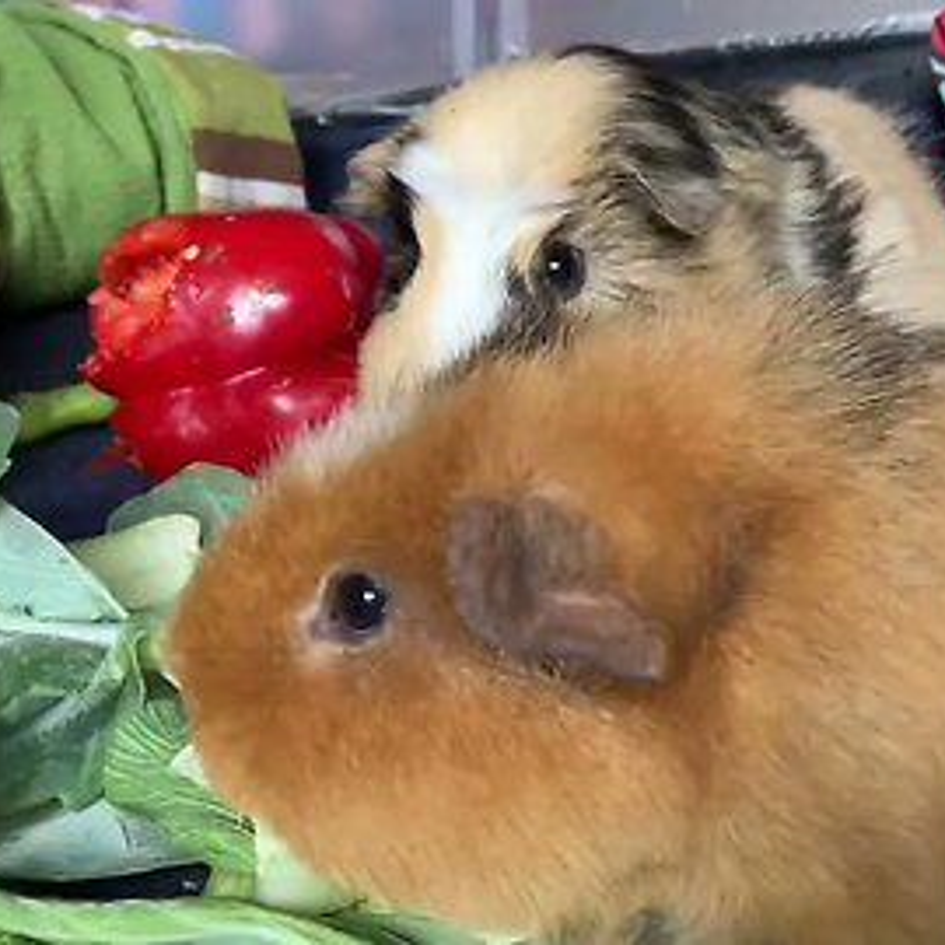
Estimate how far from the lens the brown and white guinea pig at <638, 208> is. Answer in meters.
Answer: 0.867 meters
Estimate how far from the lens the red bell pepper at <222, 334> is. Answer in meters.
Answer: 0.903 meters
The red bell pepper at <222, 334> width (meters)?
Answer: 0.065 meters
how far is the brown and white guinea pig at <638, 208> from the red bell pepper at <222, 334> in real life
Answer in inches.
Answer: 4.5 inches
